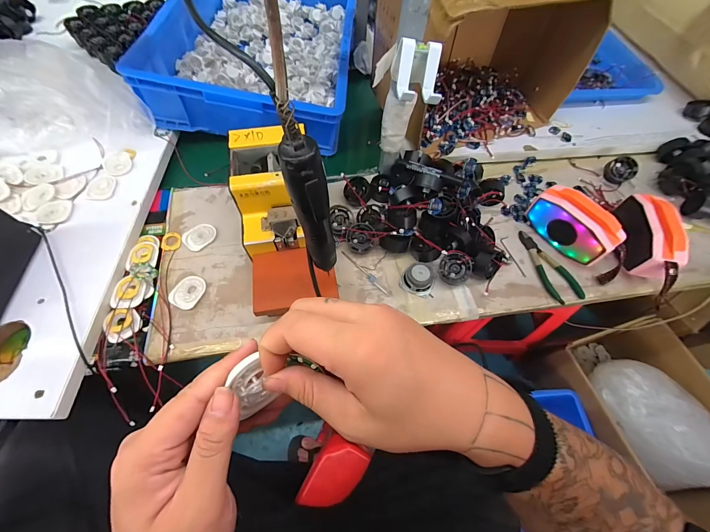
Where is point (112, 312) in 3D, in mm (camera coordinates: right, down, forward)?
(-382, 74, 489)

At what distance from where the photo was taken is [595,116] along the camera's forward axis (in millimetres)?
725

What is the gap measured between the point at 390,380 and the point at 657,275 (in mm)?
598

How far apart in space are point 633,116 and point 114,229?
1.119 m

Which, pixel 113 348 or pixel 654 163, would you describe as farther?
pixel 654 163

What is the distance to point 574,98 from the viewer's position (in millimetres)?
749

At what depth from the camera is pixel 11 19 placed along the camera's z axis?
0.784 m

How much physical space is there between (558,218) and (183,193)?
27.58 inches

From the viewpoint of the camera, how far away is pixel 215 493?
6.83 inches

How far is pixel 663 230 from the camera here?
1.648 ft

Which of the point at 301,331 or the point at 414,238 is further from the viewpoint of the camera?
the point at 414,238

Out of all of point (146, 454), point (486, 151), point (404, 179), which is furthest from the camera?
point (486, 151)

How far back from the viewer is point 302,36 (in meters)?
0.867

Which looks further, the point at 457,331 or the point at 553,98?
the point at 457,331

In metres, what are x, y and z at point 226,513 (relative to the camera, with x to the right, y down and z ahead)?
(-0.074, 0.143, 0.178)

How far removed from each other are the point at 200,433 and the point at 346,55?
75.7 cm

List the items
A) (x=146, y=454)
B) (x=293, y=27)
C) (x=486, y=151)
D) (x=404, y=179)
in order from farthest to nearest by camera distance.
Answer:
(x=293, y=27) → (x=486, y=151) → (x=404, y=179) → (x=146, y=454)

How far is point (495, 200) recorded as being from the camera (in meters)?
0.617

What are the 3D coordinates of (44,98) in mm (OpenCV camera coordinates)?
(-576, -311, 575)

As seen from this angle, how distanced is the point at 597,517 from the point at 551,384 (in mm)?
918

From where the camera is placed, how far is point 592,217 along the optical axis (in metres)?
0.518

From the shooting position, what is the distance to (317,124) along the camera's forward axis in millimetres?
647

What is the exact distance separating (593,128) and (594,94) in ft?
0.358
